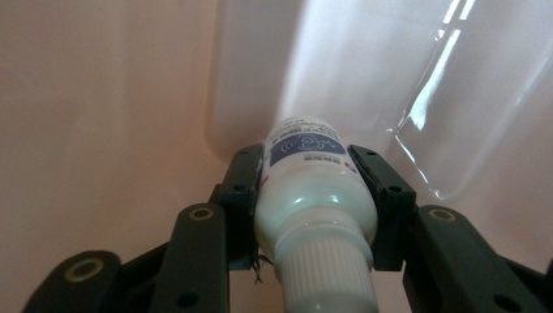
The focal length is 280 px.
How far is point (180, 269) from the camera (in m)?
0.055
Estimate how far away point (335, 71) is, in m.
0.128
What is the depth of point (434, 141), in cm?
14.0
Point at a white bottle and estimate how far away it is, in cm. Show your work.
Location: (316, 211)
Edge pixels: (256, 215), (376, 213)
Size in the image = √((376 - 256)² + (215 - 213)²) = 120 px
Real size ≈ 3.1 cm
Distance from the camera = focal length · real size / size in the image = 280 · 3.1 / 120 = 7.2 cm
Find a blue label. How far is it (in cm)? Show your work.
Location: (301, 142)
Edge pixels: (272, 151), (336, 141)
Size in the image = √((336 - 272)² + (151 - 141)²) = 65 px
Real size ≈ 2.0 cm
Distance from the camera = focal length · real size / size in the image = 280 · 2.0 / 65 = 8.6 cm
